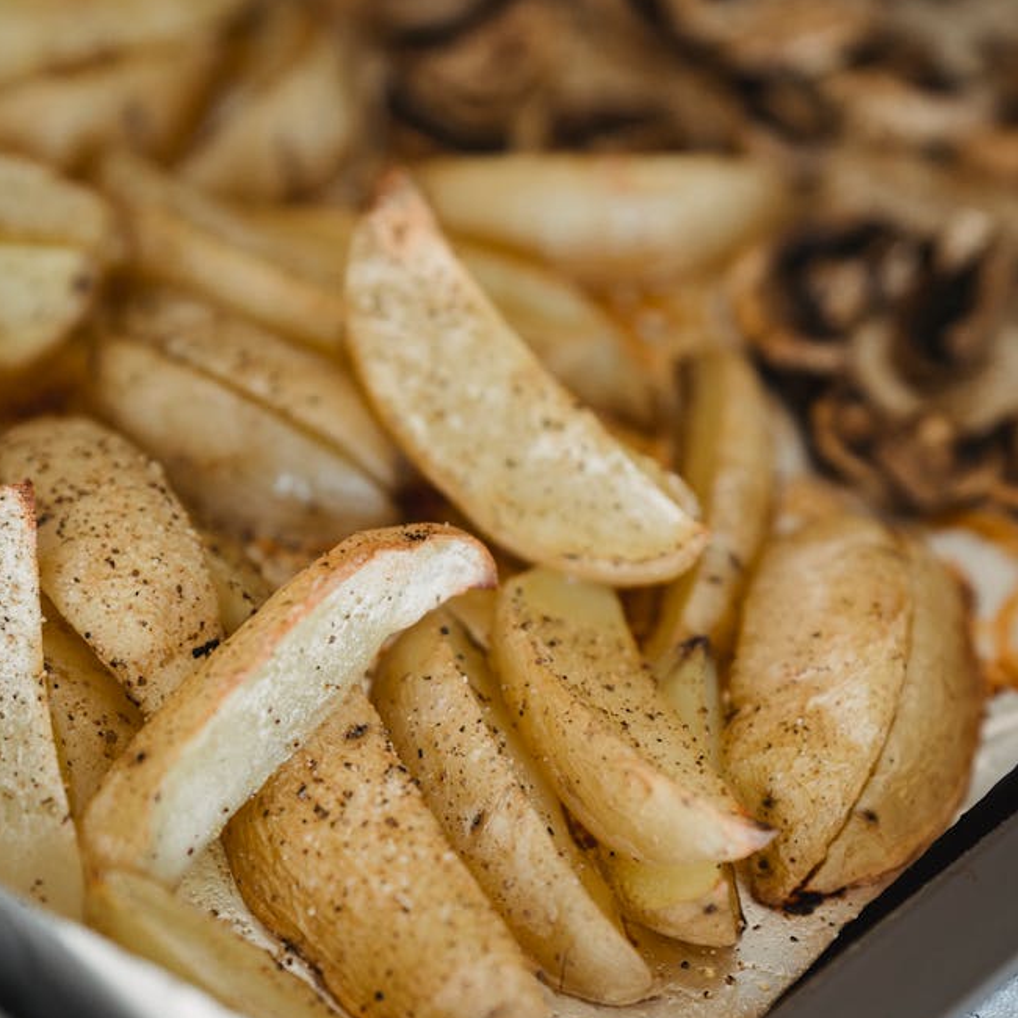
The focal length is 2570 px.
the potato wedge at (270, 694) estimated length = 2.9in.
